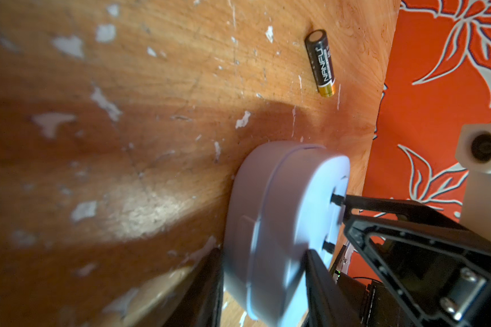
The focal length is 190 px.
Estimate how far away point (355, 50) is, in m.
0.234
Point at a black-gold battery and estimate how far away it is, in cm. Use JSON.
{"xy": [317, 47], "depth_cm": 12.6}
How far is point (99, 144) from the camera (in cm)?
5.1
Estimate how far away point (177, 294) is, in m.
0.082
